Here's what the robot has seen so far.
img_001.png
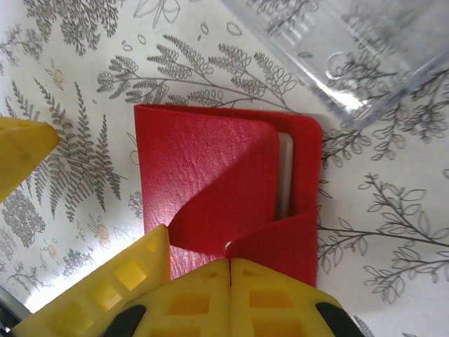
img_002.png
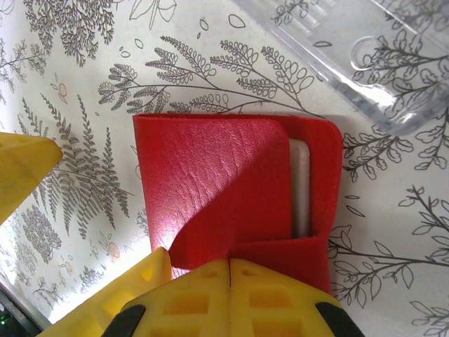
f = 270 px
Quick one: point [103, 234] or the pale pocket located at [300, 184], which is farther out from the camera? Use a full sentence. When the pale pocket located at [300, 184] and point [103, 234] are compared by camera distance, the farther is point [103, 234].
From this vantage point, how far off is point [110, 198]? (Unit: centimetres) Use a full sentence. Point [110, 198] appears at a camera distance of 15.7 centimetres.
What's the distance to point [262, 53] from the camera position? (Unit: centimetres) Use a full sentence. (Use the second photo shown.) From the lens, point [262, 53] is about 8.5 centimetres away.
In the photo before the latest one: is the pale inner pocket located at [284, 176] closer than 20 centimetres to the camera Yes.
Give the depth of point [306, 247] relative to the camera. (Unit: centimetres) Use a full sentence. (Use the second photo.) From where the picture was taken, point [306, 247] is about 8.4 centimetres away.
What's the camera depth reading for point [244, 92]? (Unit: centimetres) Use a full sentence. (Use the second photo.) From the lens, point [244, 92] is about 9.2 centimetres away.
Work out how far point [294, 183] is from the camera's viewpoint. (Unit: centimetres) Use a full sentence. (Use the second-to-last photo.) From where the picture was taken, point [294, 183] is about 10.0 centimetres away.
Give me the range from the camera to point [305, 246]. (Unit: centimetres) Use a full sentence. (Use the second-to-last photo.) The camera sees point [305, 246] at a depth of 9.8 centimetres.
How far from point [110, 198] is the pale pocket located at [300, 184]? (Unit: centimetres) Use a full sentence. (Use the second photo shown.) Between the pale pocket located at [300, 184] and point [110, 198], the distance is 11.5 centimetres.
